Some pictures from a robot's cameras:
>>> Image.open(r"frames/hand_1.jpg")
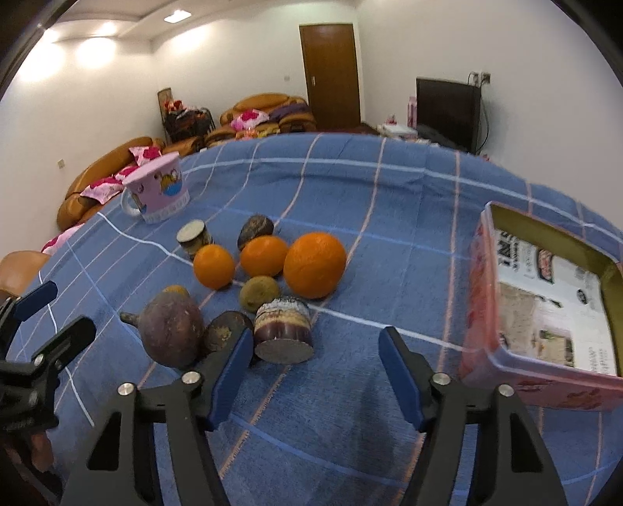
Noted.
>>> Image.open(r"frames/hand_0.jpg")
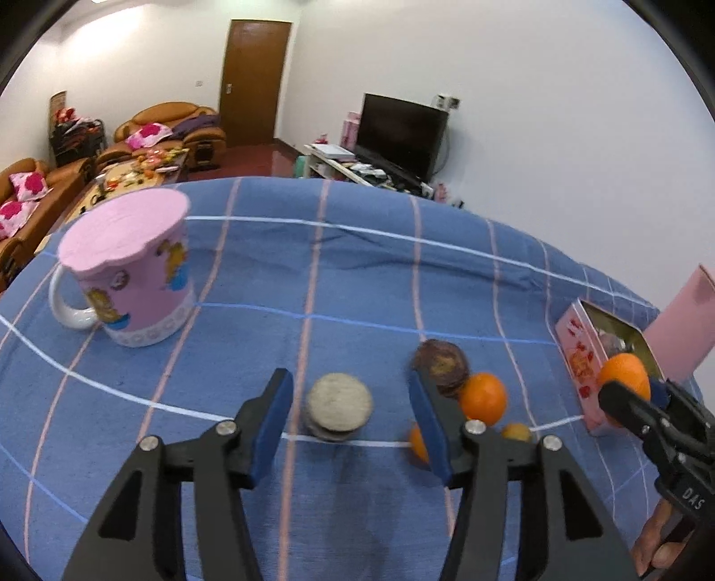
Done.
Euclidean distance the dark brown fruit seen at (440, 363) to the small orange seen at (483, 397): 3.7cm
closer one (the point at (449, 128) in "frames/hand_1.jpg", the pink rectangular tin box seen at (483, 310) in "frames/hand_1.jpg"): the pink rectangular tin box seen at (483, 310) in "frames/hand_1.jpg"
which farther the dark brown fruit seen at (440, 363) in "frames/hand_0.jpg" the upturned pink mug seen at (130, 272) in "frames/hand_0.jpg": the dark brown fruit
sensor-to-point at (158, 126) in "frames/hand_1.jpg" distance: 302.7cm
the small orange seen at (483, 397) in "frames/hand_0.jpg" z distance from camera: 15.0cm
